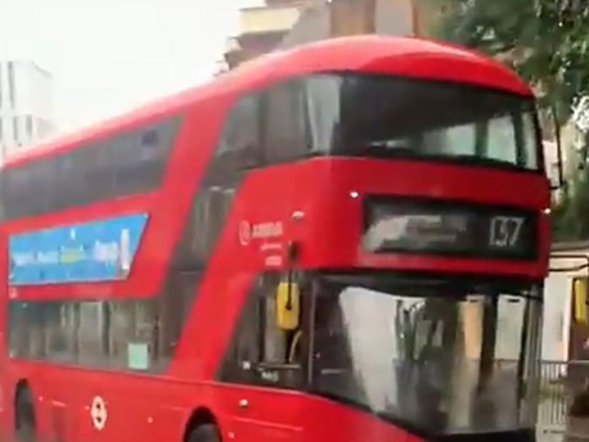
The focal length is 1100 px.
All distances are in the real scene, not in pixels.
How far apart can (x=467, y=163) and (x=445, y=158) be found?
0.51 ft

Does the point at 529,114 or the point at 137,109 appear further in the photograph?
the point at 137,109

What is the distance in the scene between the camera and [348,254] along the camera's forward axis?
255 inches

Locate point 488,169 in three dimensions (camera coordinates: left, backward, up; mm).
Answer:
(-1232, -7024, 330)

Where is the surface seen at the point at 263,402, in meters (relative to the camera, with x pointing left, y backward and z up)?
(0.20, -7.00, -1.15)

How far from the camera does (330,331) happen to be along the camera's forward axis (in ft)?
21.5

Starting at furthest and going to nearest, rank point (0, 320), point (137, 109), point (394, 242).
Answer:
point (0, 320) > point (137, 109) > point (394, 242)

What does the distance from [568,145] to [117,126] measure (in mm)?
5477

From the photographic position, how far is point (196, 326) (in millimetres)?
7788

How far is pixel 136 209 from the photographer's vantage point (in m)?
8.80

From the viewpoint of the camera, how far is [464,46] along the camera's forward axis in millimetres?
11580

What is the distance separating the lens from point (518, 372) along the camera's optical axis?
7177 mm

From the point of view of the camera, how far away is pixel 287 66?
718 cm

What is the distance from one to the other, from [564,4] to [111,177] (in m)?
4.48

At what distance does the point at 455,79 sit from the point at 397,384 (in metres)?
1.99

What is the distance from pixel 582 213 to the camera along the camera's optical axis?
12.7m

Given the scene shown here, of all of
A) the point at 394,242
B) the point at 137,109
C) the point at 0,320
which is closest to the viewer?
the point at 394,242

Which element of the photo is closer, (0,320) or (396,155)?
(396,155)

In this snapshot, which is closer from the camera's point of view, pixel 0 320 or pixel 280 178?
pixel 280 178

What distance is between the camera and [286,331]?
673 cm

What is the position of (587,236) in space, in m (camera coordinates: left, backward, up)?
(-3.41, -12.89, -0.18)

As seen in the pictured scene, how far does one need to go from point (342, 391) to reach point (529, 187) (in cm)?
187

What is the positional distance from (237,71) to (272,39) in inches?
1024
